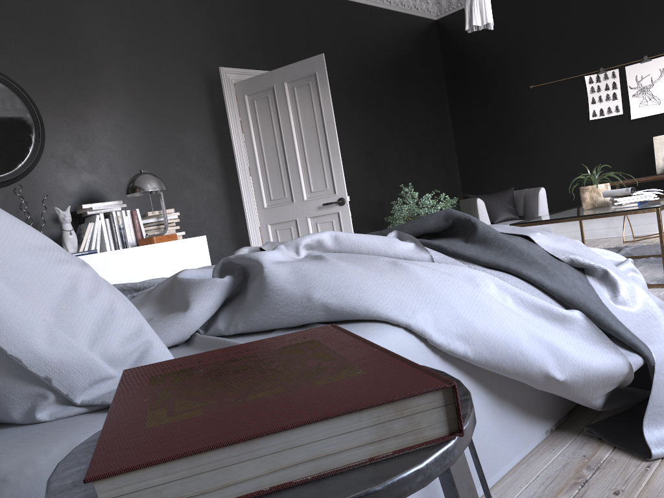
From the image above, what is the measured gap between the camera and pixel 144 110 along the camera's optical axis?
17.0 feet

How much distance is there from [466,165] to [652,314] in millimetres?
7107

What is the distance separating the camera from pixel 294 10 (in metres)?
6.58

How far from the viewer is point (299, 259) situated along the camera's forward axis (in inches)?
67.7

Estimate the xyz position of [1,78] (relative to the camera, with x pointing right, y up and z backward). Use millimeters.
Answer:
(-2474, 1361, -4305)

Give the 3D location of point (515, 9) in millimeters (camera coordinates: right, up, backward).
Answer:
(2500, 3415, -7819)

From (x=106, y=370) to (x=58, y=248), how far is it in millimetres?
268

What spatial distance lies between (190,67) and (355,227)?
2.67 meters

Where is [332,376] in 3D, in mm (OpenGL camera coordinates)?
(1, -105, -522)

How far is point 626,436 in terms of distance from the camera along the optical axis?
184 centimetres

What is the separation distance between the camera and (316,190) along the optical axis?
5636 millimetres

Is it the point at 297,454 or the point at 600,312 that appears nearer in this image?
the point at 297,454

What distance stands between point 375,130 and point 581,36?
2.85m

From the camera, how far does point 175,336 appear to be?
4.92 ft

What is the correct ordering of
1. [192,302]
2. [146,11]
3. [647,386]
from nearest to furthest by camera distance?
[192,302], [647,386], [146,11]

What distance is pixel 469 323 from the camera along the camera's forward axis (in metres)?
1.53

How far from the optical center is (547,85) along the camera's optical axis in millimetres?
7705

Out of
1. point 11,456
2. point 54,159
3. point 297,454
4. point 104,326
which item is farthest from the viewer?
point 54,159

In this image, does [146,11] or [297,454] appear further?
[146,11]

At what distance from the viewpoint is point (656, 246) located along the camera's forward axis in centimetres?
595

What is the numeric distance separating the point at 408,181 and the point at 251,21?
3.00 m

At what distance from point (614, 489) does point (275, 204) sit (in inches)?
185

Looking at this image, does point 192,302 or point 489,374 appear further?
point 489,374
